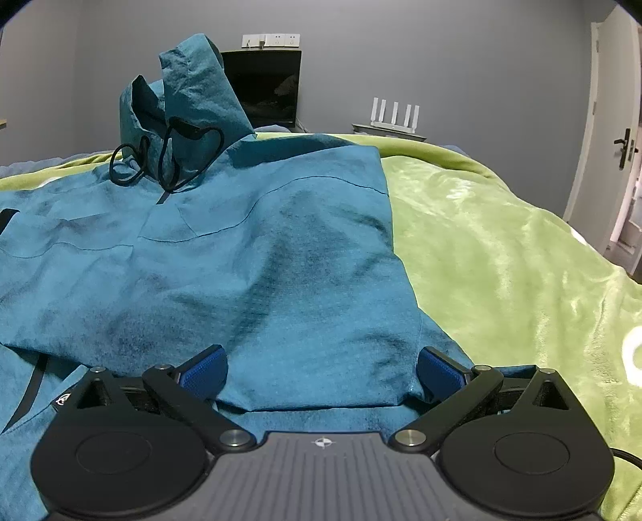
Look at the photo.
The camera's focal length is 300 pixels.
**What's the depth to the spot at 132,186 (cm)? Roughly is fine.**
approximately 34 centimeters

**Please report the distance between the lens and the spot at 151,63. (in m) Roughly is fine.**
approximately 1.30 meters

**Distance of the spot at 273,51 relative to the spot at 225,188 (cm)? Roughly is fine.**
approximately 153 centimeters

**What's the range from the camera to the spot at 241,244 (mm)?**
approximately 205 millimeters

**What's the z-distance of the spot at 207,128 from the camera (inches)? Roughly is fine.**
approximately 13 inches

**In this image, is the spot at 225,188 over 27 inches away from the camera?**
no

